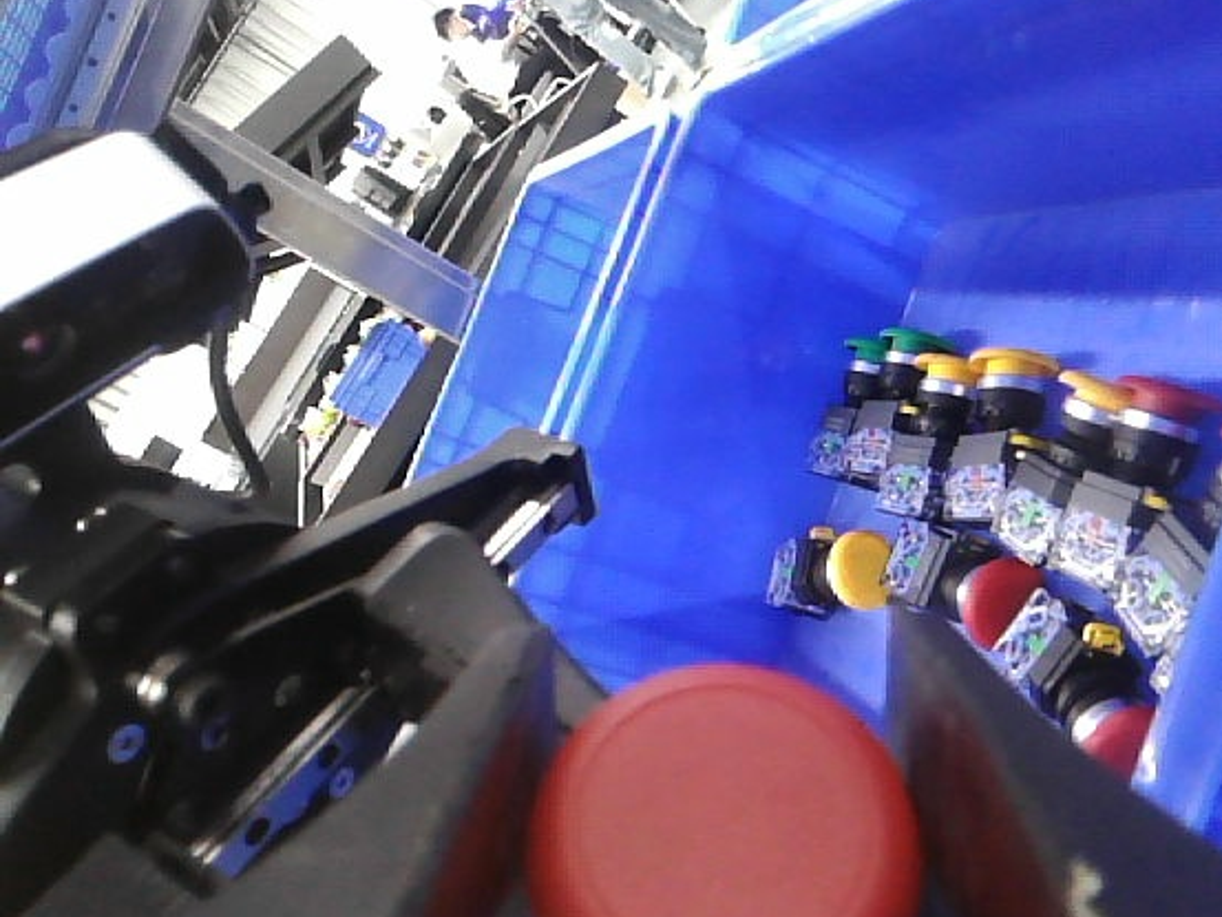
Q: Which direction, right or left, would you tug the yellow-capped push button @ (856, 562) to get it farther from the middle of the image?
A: Right
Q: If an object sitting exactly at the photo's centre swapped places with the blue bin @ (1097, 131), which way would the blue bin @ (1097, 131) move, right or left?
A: Left
